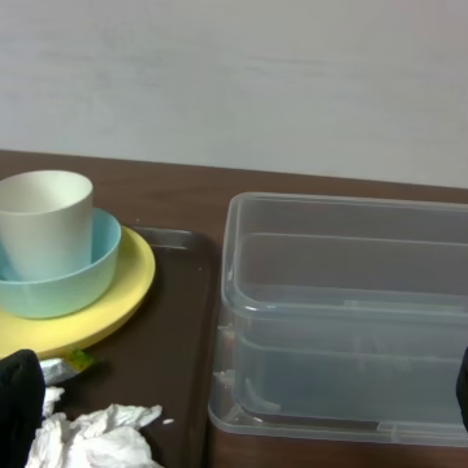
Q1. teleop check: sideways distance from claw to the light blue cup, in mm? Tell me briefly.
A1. Best guess: 140 millimeters left.

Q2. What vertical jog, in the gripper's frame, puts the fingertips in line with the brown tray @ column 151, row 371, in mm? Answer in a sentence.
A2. It's 136 millimeters down.

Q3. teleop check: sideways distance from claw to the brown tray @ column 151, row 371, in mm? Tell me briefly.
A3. Best guess: 63 millimeters left.

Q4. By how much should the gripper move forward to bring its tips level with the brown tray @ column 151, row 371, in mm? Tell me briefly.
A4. About 152 millimeters, forward only.

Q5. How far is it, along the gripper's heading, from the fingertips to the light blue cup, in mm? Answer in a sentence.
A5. That'd be 185 millimeters.

